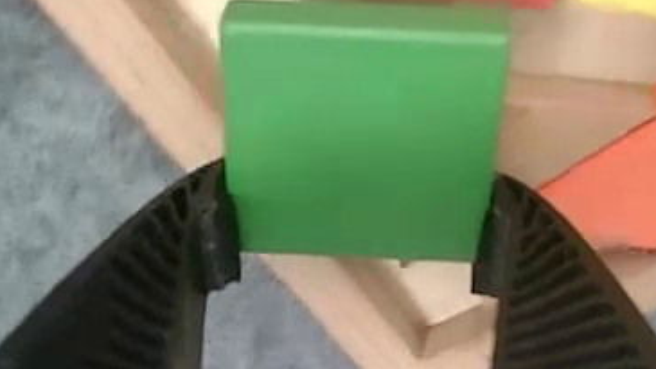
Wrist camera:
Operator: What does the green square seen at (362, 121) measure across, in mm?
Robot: approximately 36 mm
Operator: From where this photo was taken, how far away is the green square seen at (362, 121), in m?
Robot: approximately 0.11 m
